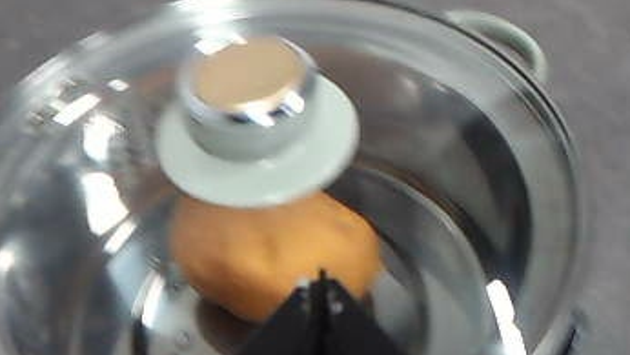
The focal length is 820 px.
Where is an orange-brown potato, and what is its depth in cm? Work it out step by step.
Location: (243, 257)
Opposite edges: (177, 260), (379, 255)
Apparent span = √((379 - 177)² + (260 - 255)²) = 202 px
Real span ≈ 8.9 cm
Distance = focal length × real span / apparent span = 820 × 8.9 / 202 = 36.1 cm
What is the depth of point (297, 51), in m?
0.286
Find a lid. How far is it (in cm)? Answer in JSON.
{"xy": [70, 321], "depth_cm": 34.5}
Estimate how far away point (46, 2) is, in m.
0.643
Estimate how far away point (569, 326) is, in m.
0.273
